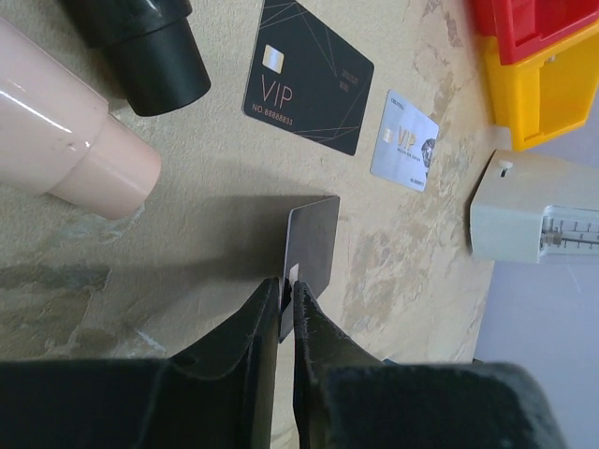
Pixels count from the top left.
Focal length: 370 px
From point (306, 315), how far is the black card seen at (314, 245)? around 7.2cm
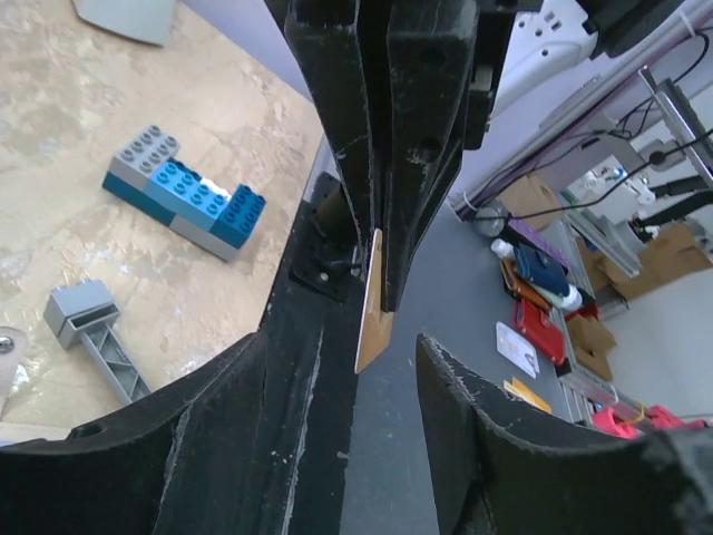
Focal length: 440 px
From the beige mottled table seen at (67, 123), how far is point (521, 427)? around 45.9cm
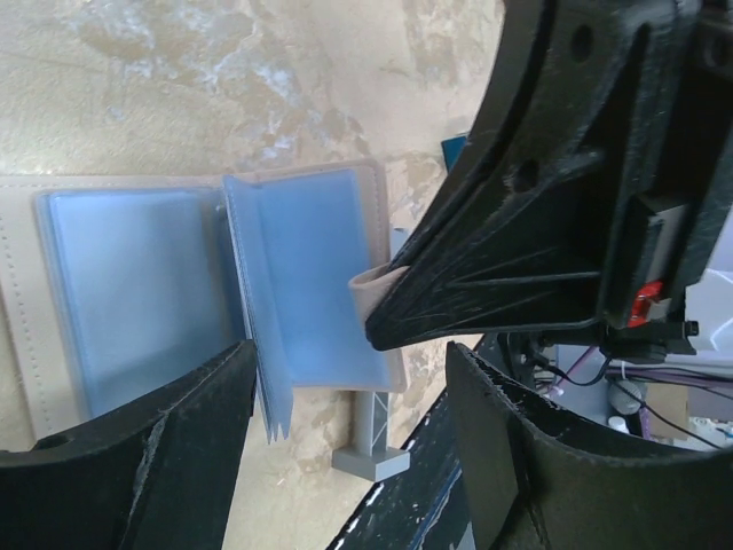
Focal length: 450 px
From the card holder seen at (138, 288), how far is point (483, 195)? around 13.0cm
